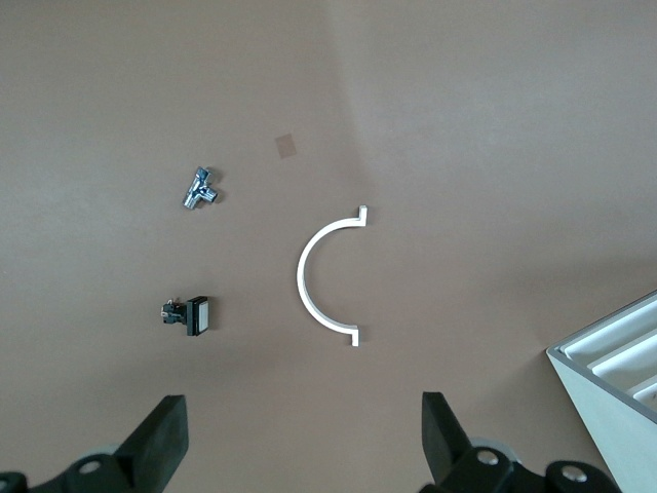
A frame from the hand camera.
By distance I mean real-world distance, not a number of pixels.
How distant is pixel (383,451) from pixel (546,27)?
25.7 inches

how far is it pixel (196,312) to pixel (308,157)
10.5 inches

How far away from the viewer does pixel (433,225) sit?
22.4 inches

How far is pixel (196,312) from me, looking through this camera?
21.7 inches

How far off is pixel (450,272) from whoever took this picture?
22.7 inches

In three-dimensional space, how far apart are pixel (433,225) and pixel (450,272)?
2.9 inches

